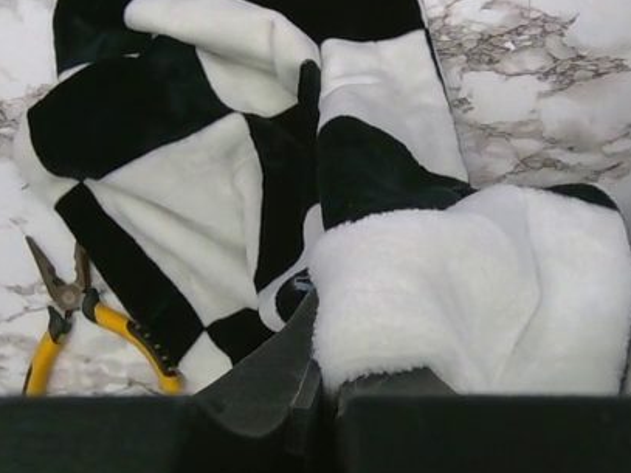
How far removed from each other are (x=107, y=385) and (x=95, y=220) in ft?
0.385

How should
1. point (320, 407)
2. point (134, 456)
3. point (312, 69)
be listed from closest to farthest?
1. point (134, 456)
2. point (320, 407)
3. point (312, 69)

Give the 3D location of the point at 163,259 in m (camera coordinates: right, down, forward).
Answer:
(-0.109, 0.016, 0.452)

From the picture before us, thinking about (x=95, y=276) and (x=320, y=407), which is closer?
(x=320, y=407)

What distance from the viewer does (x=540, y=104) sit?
432mm

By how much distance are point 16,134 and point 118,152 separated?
0.284 feet

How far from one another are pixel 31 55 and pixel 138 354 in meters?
0.251

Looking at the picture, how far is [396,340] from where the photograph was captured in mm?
97

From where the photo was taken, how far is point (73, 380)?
1.489ft

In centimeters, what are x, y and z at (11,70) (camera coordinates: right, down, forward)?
(-23.8, -13.1, 49.4)

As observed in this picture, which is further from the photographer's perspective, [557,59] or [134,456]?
[557,59]

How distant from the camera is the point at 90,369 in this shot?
1.487ft

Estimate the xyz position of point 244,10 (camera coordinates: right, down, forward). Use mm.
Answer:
(-51, -165, 443)

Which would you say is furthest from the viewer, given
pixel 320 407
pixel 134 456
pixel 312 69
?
pixel 312 69

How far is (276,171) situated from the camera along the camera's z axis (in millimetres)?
415

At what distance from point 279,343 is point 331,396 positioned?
0.023 meters

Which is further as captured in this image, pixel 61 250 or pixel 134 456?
pixel 61 250

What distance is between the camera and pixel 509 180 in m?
0.429

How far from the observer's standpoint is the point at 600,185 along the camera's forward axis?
419 millimetres

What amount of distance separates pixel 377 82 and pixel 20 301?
0.998ft

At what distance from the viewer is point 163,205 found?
43.3 centimetres

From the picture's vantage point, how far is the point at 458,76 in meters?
0.444

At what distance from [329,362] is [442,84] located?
0.363 m
